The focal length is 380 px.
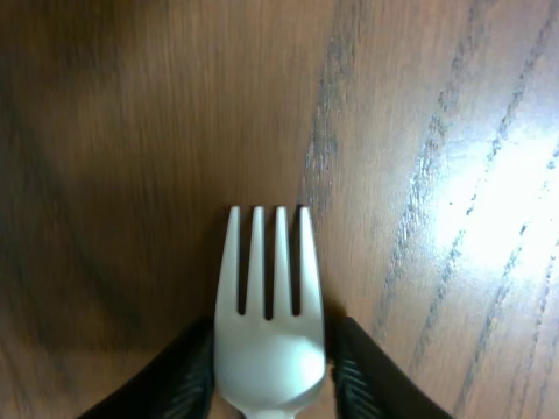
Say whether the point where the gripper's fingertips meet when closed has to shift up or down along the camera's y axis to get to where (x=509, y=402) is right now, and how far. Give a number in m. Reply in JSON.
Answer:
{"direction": "down", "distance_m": 0.018}

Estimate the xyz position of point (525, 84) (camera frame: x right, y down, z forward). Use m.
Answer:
(0.049, -0.025, 0.075)

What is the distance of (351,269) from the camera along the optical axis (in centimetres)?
9.0

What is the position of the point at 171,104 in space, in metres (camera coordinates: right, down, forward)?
(-0.022, -0.022, 0.078)

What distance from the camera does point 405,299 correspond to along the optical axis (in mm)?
92

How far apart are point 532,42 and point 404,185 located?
0.036 m

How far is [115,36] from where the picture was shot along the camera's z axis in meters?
0.074

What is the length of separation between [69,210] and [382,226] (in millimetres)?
72

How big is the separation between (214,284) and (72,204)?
38 millimetres

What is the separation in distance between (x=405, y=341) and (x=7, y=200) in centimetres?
10.2

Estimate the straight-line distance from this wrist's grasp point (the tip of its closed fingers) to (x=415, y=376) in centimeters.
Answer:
3.9

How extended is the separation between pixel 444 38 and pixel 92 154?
76 mm

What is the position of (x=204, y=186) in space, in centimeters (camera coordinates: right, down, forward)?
(-1.7, -0.5, 8.4)

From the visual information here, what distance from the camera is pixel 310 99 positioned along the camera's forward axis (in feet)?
0.252

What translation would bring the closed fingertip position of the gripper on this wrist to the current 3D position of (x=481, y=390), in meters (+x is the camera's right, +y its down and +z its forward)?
(0.056, 0.014, 0.006)

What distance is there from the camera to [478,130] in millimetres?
78

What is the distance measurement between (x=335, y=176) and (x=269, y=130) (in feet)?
0.057

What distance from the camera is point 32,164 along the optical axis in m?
0.083

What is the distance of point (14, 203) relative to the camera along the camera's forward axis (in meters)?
0.086

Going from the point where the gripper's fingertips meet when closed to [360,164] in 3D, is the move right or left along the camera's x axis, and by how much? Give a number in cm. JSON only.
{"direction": "right", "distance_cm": 1.9}

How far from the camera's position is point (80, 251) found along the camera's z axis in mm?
90

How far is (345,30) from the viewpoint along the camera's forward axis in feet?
0.238
